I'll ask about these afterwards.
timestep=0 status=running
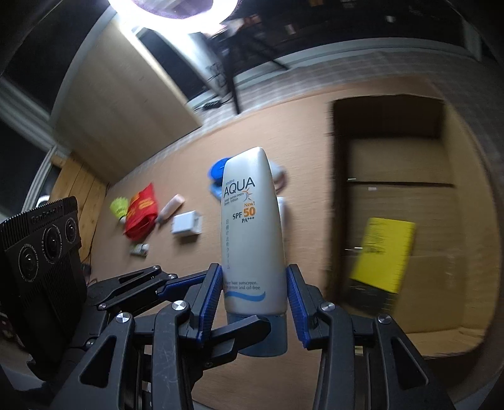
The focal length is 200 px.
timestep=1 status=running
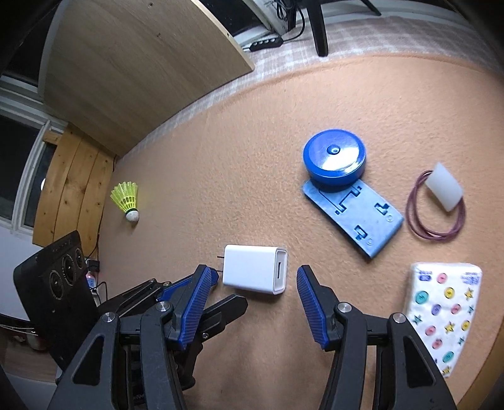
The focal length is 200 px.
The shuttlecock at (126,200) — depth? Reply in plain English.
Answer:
Roughly 31.9 cm from the viewpoint.
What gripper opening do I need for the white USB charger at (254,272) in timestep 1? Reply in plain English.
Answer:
That'd be about 3.4 cm.
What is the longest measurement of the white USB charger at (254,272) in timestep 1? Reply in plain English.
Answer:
I'd put the white USB charger at (254,272) in timestep 1 at 5.1 cm.
